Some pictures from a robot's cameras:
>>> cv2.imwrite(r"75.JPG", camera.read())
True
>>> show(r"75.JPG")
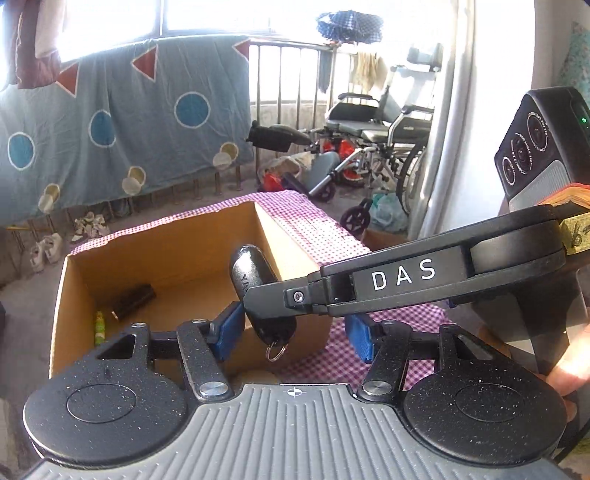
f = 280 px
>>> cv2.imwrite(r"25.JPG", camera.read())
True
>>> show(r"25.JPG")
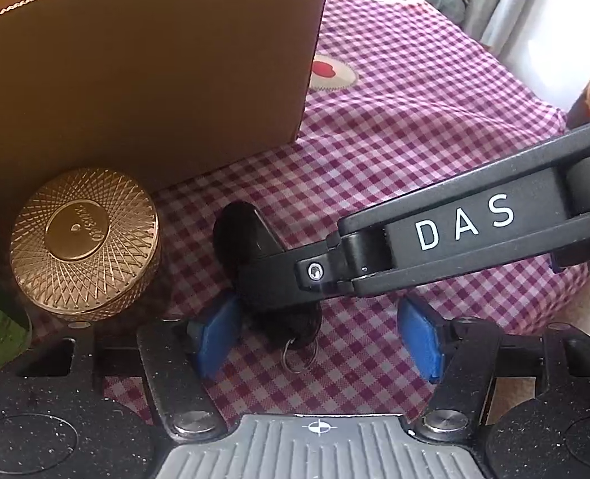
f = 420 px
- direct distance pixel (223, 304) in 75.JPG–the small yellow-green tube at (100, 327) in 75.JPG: 18 centimeters
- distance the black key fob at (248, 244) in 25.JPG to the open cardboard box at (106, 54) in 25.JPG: 8 centimeters
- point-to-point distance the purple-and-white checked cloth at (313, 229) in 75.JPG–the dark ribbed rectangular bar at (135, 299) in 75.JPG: 34 centimeters
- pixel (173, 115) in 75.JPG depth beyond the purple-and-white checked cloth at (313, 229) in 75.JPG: 69 centimeters
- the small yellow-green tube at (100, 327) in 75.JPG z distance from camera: 30 centimeters
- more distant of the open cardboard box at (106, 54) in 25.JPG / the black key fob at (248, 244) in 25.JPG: the black key fob
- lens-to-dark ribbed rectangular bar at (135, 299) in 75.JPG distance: 34 centimeters
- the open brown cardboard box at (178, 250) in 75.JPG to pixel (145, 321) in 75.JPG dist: 11 centimeters
